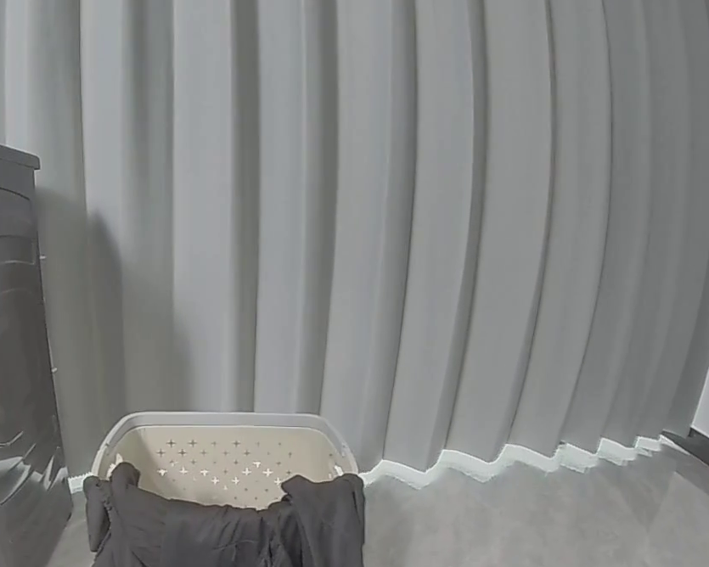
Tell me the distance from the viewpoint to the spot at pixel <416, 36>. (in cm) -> 115.2 centimetres
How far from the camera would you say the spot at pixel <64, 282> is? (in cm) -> 90.6 centimetres
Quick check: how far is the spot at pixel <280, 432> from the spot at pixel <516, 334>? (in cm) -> 80.8 centimetres
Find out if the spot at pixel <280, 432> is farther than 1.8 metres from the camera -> no
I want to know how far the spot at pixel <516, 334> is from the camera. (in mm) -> 1299 millimetres
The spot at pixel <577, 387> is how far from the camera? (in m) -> 1.449 metres
